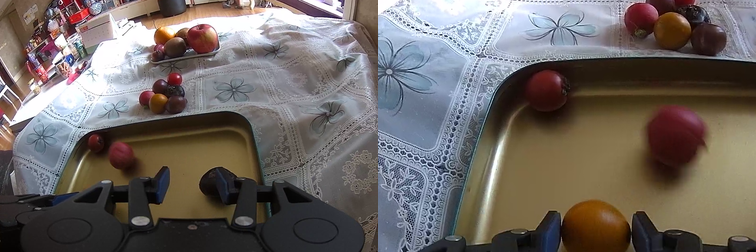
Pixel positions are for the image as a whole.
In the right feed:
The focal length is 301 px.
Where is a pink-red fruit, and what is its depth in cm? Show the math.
Position in the image: (675, 136)
Edge pixels: (651, 118), (696, 155)
Span in the image = √((696 − 651)² + (155 − 118)²) = 58 px
Actual span ≈ 3.9 cm
Depth = focal length × actual span ÷ span in the image = 301 × 3.9 ÷ 58 = 20.2 cm
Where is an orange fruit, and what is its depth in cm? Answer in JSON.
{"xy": [596, 231], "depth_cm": 14.1}
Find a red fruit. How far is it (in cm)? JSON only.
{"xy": [548, 89], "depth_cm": 22.9}
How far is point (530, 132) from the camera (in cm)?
23.4
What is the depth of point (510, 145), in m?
0.23
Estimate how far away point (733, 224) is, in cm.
19.0
